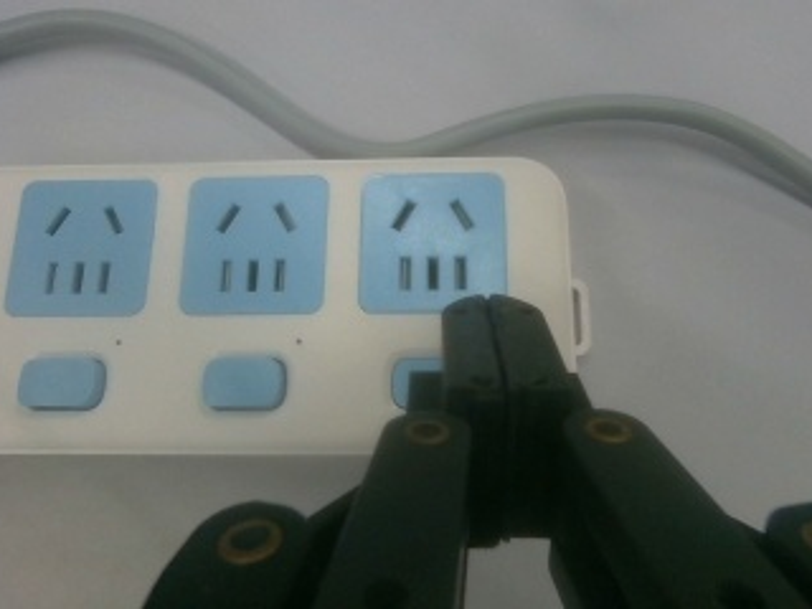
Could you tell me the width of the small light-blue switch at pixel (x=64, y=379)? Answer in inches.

0.5

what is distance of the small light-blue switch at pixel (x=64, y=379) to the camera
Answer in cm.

12.4

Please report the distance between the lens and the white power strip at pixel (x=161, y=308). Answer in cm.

12.9

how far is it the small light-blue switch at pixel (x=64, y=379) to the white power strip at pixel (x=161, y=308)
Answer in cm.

2.6

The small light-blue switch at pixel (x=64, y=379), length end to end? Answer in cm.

1.9

